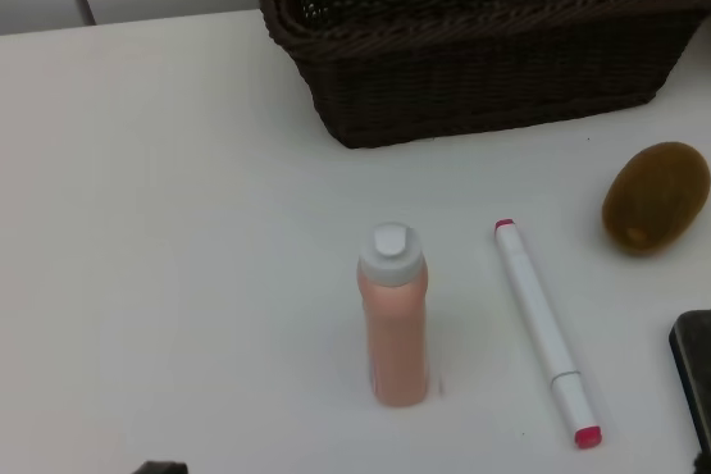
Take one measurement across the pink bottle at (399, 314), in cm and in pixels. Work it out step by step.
Actual size ≈ 2.8 cm
Edges: (365, 314), (424, 314)
Size in the image = 424 - 365 = 59 px
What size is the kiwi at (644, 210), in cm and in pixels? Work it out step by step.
Actual size ≈ 7.3 cm
Edges: (616, 244), (695, 149)
Size in the image = √((695 - 616)² + (244 - 149)²) = 124 px
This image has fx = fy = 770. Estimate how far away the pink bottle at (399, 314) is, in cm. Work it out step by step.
Distance = focal length × actual size / size in the image = 770 × 2.8 / 59 = 36.5 cm
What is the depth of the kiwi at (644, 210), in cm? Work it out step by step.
Distance = focal length × actual size / size in the image = 770 × 7.3 / 124 = 45.3 cm
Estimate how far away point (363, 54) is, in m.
0.47
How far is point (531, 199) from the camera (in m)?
0.53
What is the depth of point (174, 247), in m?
0.50
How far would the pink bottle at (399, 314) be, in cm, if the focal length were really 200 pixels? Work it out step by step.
Distance = focal length × actual size / size in the image = 200 × 2.8 / 59 = 9.5 cm
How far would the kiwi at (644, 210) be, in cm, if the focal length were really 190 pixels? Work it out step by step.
Distance = focal length × actual size / size in the image = 190 × 7.3 / 124 = 11.2 cm
